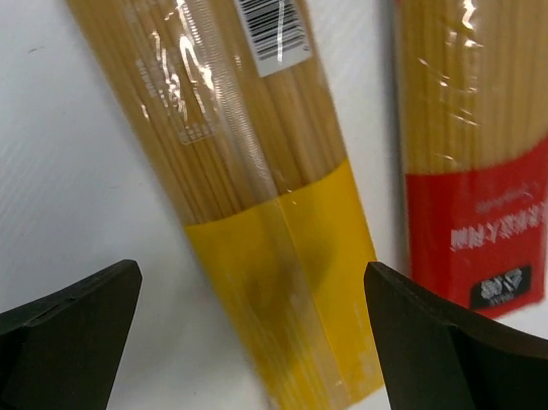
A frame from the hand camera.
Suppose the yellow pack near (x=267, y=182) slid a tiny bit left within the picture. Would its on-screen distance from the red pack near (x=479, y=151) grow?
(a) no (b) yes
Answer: (b)
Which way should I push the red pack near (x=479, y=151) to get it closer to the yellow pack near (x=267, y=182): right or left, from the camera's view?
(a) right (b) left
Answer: (b)
